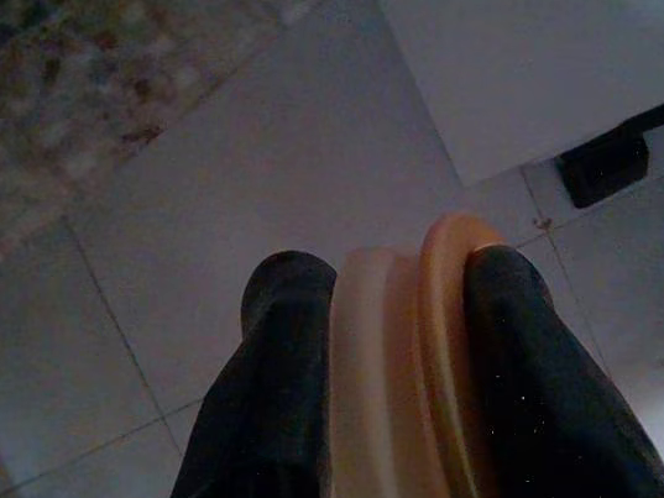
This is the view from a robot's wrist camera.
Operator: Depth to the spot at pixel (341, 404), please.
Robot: around 0.068 metres
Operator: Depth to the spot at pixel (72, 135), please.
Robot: around 0.510 metres
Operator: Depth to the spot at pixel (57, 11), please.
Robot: around 0.483 metres
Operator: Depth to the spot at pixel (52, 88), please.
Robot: around 0.498 metres
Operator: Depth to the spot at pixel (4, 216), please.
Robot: around 0.519 metres
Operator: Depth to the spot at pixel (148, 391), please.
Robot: around 0.622 metres
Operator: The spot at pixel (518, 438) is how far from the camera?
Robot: around 0.059 metres
